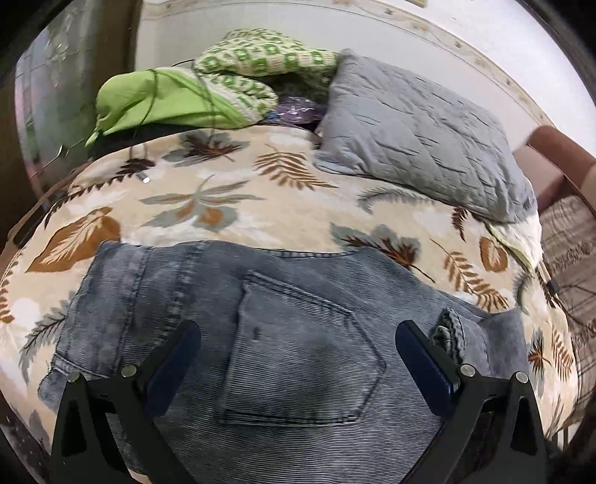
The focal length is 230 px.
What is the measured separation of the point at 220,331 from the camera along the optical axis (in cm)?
13.7

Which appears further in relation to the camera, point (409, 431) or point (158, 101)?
point (158, 101)

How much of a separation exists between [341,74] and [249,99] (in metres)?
0.25

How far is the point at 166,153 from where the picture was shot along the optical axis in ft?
1.15

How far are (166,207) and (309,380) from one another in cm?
26.9

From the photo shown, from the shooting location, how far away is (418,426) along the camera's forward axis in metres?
0.13

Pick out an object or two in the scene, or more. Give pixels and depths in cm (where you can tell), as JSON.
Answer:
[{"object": "back pocket", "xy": [301, 357], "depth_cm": 14.4}, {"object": "grey quilted pillow", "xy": [421, 134], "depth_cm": 38.5}, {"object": "brown chair", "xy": [559, 159]}, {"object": "white wall", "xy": [372, 33]}]

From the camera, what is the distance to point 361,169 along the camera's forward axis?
0.43 metres

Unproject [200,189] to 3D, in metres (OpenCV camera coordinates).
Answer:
(-0.143, -0.099, 0.307)

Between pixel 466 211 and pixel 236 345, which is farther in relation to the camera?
pixel 466 211

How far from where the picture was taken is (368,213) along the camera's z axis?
0.35m

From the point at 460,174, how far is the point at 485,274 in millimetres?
227

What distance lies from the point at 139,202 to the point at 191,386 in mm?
268

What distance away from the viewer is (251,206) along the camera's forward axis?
0.29m

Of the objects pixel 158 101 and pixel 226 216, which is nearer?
pixel 226 216

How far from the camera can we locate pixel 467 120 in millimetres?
401

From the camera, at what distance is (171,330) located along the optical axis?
5.24 inches

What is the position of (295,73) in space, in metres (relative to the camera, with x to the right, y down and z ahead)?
(-0.006, -0.523, 0.500)
